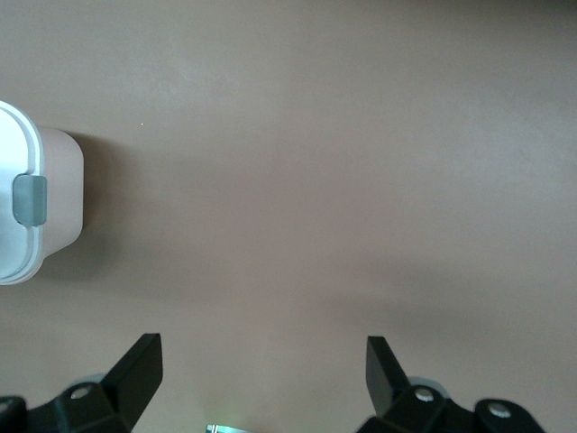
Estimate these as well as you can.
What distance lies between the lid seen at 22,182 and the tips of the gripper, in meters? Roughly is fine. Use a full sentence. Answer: The distance separating the lid seen at 22,182 from the fingertips is 0.44 m.
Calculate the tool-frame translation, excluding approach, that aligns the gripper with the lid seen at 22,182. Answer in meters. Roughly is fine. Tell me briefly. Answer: You'd move 0.32 m left and 0.07 m up.
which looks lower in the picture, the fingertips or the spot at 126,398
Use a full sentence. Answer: In the picture, the spot at 126,398 appears lower than the fingertips.
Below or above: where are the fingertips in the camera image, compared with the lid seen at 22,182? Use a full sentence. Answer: The fingertips appear below the lid seen at 22,182 in the camera image.
